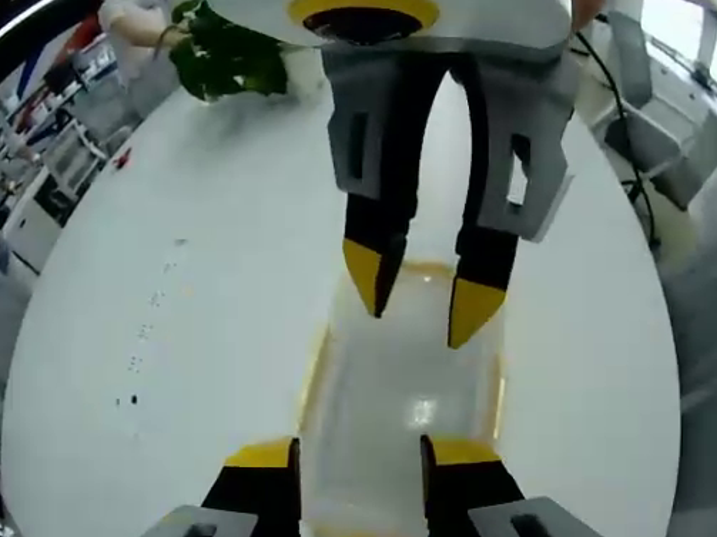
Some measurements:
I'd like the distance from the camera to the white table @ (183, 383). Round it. 10 inches
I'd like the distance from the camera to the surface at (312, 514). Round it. 7 inches
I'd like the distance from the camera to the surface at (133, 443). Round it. 8 inches
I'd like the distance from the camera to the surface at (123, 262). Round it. 14 inches
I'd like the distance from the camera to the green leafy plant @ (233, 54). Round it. 15 inches
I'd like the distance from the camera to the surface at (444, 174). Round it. 13 inches
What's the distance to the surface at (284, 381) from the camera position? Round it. 9 inches
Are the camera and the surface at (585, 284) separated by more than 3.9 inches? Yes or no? Yes
